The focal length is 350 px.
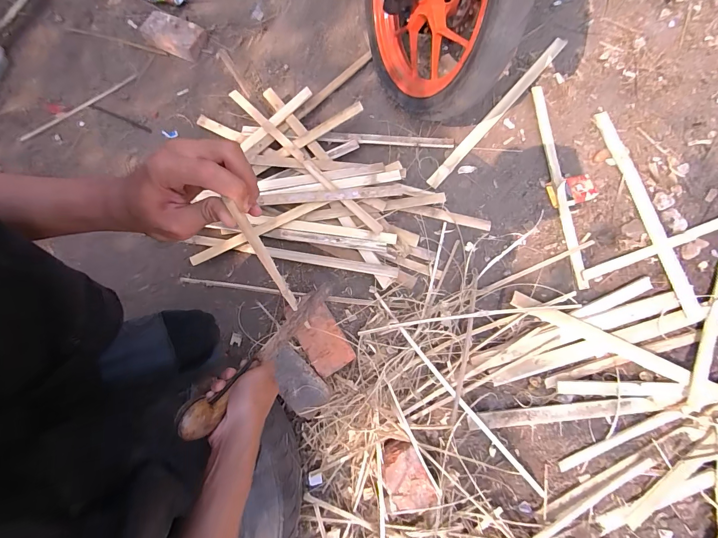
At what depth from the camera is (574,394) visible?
727mm

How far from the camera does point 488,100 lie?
2.950 feet

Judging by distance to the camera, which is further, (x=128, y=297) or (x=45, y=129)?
(x=45, y=129)

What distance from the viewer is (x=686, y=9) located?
3.188ft

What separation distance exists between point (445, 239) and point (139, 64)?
0.95m

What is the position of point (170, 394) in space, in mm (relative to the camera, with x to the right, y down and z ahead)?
(-256, 171, 472)

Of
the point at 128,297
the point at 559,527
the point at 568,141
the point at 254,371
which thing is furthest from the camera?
the point at 568,141

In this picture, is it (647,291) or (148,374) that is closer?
(148,374)

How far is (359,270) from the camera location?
77.3cm

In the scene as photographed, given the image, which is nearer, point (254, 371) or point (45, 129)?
point (254, 371)

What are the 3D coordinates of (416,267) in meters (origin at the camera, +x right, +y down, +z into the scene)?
(0.132, -0.004, 0.808)

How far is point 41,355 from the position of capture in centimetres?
30.9

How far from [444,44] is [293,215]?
0.62 metres

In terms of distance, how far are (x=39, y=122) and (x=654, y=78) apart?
1662 mm

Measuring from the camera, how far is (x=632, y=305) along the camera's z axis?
78.4 centimetres

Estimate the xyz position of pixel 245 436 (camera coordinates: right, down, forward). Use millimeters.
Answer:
(-129, 190, 395)

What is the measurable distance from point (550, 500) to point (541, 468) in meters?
0.06

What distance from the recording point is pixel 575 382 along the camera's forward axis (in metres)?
0.73

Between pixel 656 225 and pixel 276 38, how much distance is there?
1.08m

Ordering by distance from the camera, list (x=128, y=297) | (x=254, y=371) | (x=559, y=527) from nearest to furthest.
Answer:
(x=254, y=371), (x=559, y=527), (x=128, y=297)

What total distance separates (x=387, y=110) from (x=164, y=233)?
2.515 feet

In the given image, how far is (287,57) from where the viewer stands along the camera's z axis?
0.94m

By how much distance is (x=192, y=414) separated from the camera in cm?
37.5
